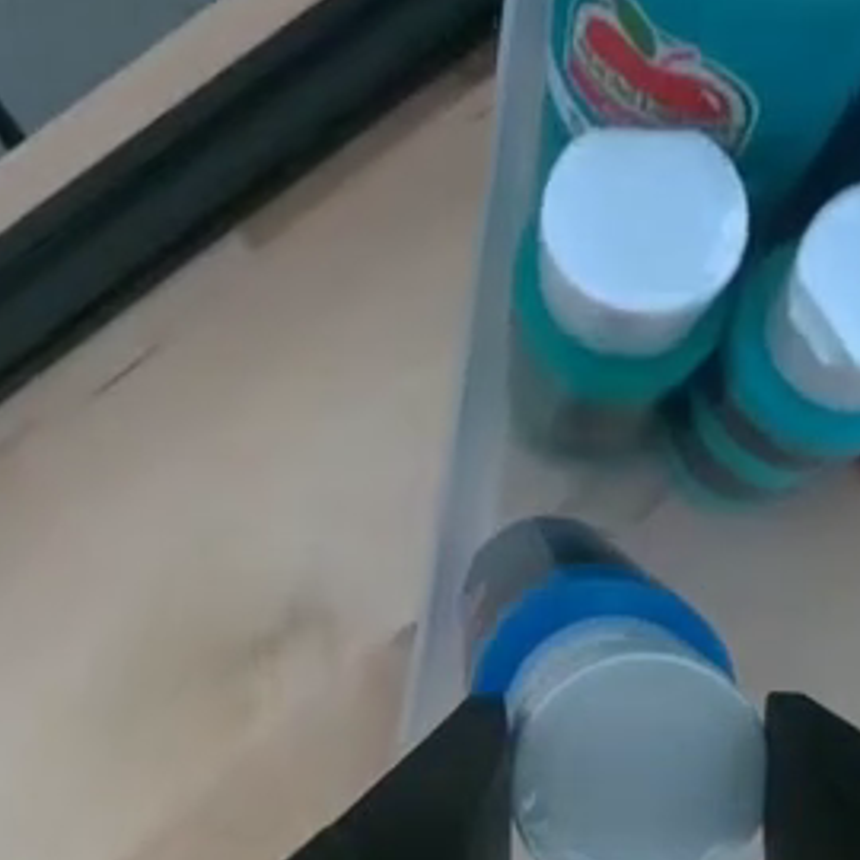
1. Quick check: width of the white cap at pixel (645, 199), in millimeters? Tell me briefly.
About 28 millimetres.
2. what depth is the white cap at pixel (645, 199) at
Measure in millimeters. Answer in a sentence.
The depth is 140 millimetres.
3. Report the depth value at the tall teal bottle at pixel (734, 58). Measure in millimeters. Tell me briefly.
Roughly 127 millimetres from the viewpoint.
